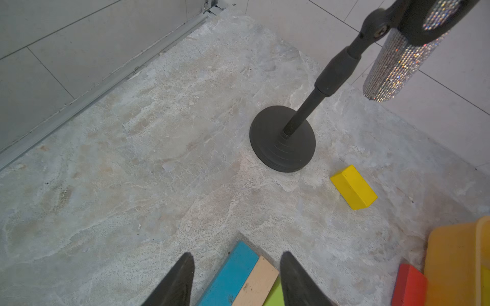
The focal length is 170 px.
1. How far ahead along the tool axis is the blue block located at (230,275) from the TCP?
5.5 centimetres ahead.
